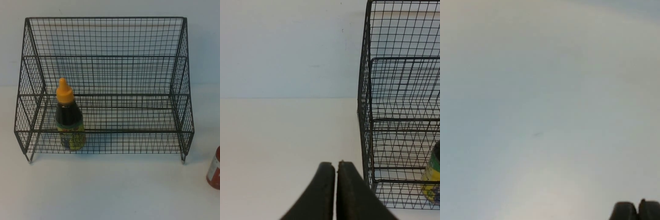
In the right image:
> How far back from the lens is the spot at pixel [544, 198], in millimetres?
~310 mm.
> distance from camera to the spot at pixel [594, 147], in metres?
~0.307 m.
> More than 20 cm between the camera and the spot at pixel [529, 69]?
Yep.
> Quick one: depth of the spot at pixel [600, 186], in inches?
~11.4 in.
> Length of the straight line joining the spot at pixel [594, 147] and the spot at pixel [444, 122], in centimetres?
~16.1 cm.
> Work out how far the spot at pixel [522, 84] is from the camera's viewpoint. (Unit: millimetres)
~372 mm.
